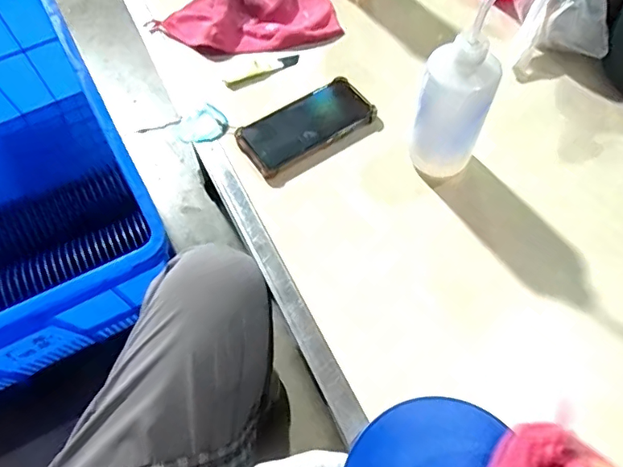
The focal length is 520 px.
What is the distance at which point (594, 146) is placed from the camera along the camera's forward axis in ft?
2.02

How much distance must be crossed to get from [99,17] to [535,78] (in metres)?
1.30

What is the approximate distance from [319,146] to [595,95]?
1.176 ft

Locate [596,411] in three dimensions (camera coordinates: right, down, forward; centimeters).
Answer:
(25.3, 15.9, 46.4)

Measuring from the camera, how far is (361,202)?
0.58m

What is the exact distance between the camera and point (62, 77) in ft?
3.56

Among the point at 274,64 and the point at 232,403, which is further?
the point at 274,64

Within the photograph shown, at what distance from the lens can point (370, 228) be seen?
572mm

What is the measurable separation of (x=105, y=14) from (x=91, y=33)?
162mm

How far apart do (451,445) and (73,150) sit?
0.97 meters

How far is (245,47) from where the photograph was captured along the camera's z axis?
2.300 feet

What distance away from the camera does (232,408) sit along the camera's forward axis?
497 mm

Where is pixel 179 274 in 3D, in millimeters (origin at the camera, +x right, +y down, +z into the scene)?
(-129, 40, 509)

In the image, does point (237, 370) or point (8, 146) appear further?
point (8, 146)

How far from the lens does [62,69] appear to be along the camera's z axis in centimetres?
106.8

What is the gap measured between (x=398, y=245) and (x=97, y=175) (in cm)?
58.8

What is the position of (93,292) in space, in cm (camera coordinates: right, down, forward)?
(-27.7, 7.5, 66.3)

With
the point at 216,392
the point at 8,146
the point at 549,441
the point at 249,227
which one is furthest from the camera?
the point at 8,146

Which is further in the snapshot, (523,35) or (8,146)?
(8,146)

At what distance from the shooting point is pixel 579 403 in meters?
0.47

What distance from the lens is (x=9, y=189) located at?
1.09 metres

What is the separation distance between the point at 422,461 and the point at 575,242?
0.936 ft

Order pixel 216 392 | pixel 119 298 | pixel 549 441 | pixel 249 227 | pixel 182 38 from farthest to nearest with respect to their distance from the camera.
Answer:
pixel 119 298, pixel 182 38, pixel 249 227, pixel 216 392, pixel 549 441
